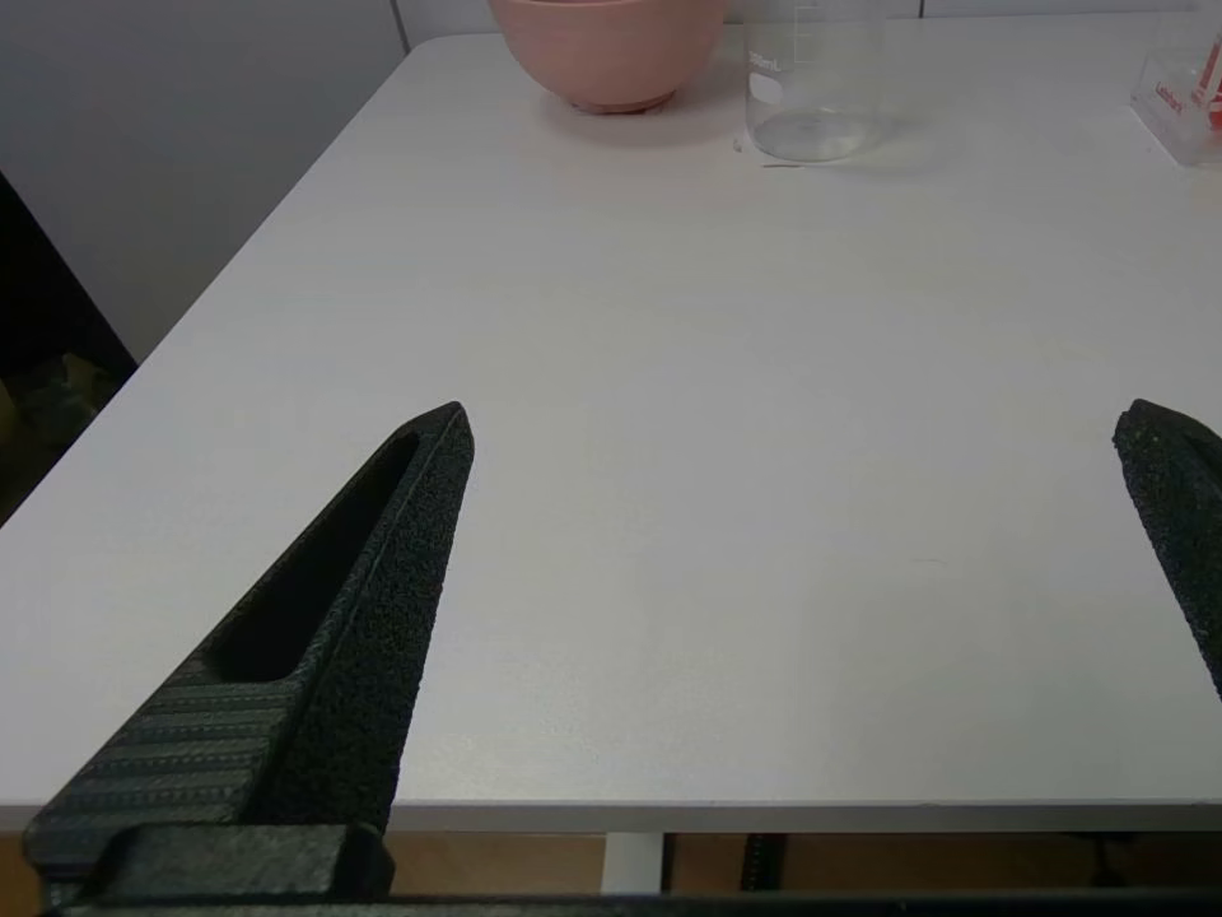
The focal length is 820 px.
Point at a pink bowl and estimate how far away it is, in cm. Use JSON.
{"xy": [610, 52], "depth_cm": 46.1}
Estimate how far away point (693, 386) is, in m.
0.33
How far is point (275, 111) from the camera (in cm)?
69.6
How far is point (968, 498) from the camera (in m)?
0.28
